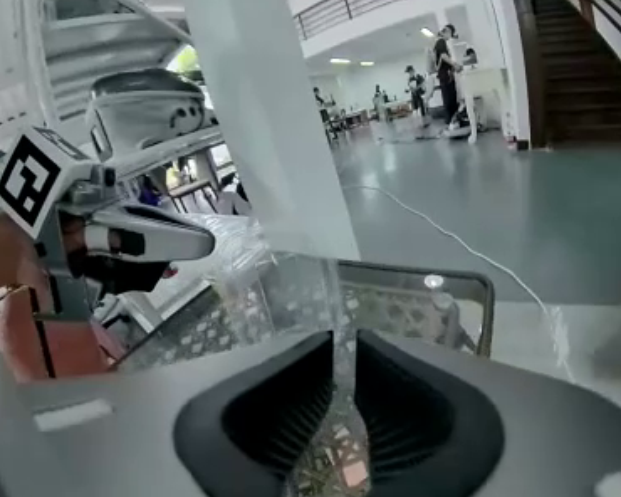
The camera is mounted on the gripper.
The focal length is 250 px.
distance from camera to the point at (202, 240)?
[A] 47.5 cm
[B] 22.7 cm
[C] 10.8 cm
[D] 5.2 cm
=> [B] 22.7 cm
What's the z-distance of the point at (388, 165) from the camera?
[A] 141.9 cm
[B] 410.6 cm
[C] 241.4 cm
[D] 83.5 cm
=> [C] 241.4 cm
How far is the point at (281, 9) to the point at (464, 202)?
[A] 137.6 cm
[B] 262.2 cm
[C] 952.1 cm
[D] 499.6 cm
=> [A] 137.6 cm
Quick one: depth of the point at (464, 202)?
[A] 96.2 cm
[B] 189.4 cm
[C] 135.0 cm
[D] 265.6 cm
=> [C] 135.0 cm
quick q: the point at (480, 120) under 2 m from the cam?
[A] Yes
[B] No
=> [B] No
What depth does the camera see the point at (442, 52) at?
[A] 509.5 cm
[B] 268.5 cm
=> [B] 268.5 cm
